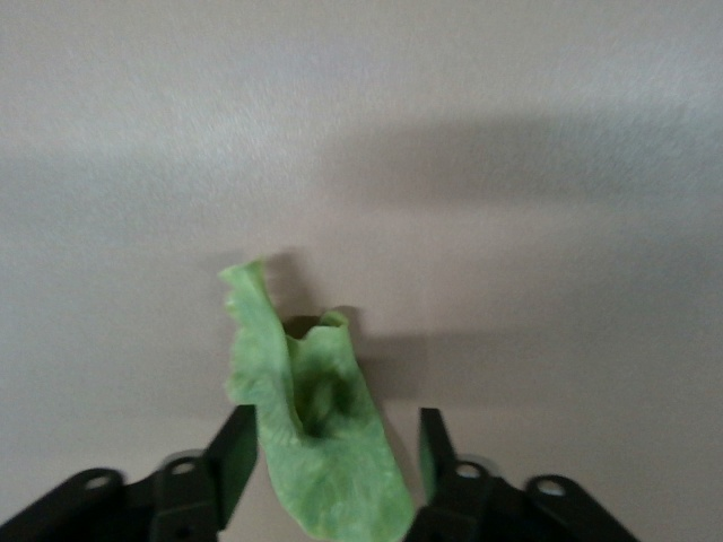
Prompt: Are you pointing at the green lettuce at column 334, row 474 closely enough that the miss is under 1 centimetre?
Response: No

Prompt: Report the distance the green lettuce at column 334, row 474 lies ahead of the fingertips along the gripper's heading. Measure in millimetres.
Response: 23

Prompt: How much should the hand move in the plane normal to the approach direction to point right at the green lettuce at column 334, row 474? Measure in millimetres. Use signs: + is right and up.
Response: -3, -27

